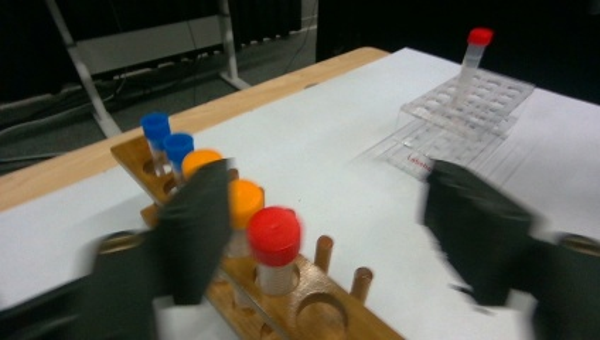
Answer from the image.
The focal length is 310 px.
Edge to edge, how wide is the red cap at (x=273, y=231) (centimetres)? No need to be exact.
Answer:
2
I'm trying to figure out if the blue-capped tube at (x=154, y=121) or the red cap at (x=273, y=231) is closer to the camera. Which?
Answer:
red cap
